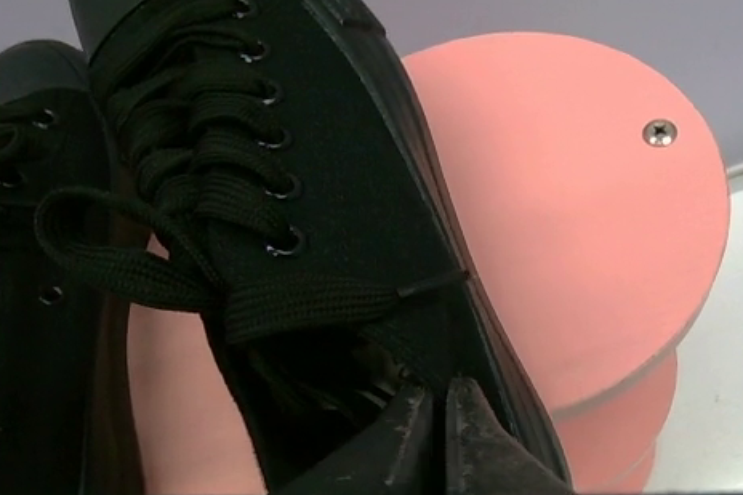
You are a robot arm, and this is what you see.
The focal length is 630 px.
If this photo were rotated a full 360 degrees, would the black shoe at (26, 138) end up to the right or left of the black sneaker at (255, 92)?
Answer:
Left.
Which side of the frame should the arm head for if it wants to touch the black shoe at (26, 138): right or left?
Answer:
Left.
